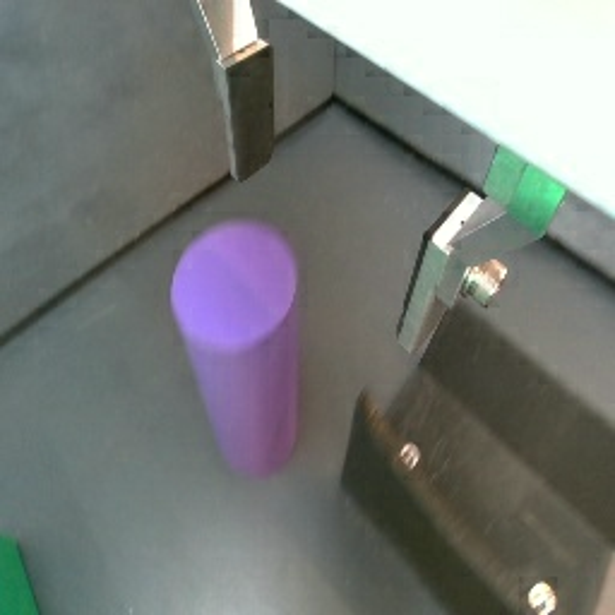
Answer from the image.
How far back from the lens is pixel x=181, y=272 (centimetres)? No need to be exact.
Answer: The range from the camera to pixel x=181, y=272 is 15 cm.
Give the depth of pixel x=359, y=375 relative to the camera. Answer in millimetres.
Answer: The distance between the lens and pixel x=359, y=375 is 246 mm.
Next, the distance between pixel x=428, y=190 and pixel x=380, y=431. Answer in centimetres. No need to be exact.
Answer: The direct distance between pixel x=428, y=190 and pixel x=380, y=431 works out to 23 cm.
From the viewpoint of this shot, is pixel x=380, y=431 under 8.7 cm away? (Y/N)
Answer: N
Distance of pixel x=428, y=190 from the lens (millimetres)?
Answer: The depth of pixel x=428, y=190 is 334 mm.
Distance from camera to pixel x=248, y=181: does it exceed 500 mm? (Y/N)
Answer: N
